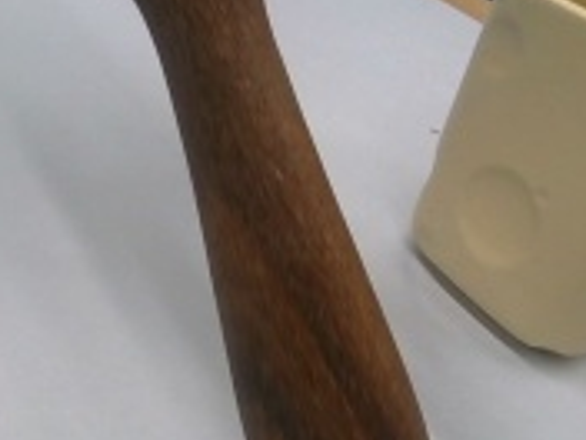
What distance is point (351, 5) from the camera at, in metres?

0.487

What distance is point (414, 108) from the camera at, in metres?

0.389

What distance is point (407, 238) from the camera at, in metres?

0.294

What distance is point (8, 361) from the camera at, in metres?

0.205

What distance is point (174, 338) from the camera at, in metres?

0.226

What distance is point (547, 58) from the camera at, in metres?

0.213

